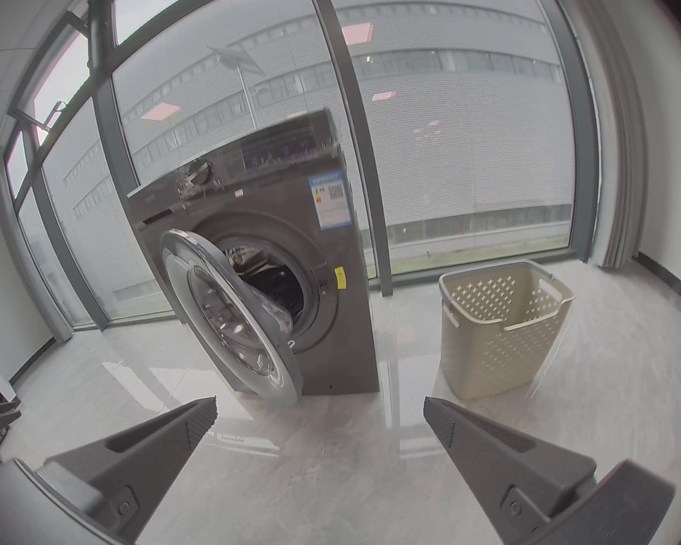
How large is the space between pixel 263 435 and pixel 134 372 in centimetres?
108.8

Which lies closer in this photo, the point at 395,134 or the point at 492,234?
the point at 395,134

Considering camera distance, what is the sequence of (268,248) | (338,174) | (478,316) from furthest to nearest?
(478,316), (268,248), (338,174)

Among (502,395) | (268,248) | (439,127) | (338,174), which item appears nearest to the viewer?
(338,174)

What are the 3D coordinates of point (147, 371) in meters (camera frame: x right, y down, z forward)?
(-1.162, 0.595, 0.963)

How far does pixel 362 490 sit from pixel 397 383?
0.386m

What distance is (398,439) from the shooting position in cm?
55.7

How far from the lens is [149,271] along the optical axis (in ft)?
4.556

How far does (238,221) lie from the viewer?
0.471m

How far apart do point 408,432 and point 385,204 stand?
1.038 m

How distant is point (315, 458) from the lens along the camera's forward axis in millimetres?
534

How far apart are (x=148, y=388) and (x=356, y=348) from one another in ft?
3.885

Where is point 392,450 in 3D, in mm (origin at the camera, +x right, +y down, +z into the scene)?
(166, 514, 529)

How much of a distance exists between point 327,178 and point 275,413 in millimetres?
786

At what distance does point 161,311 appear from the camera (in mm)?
1575

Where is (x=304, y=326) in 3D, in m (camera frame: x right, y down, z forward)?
(-0.099, 0.149, 0.597)

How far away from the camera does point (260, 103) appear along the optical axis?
0.963 m

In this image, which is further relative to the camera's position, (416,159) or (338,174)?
(416,159)

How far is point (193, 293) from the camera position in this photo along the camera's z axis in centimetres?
52.8

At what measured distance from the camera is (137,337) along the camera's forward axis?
1347 millimetres

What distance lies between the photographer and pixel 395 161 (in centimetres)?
107.0

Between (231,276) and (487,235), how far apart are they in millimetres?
1457

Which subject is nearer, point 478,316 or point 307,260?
point 307,260
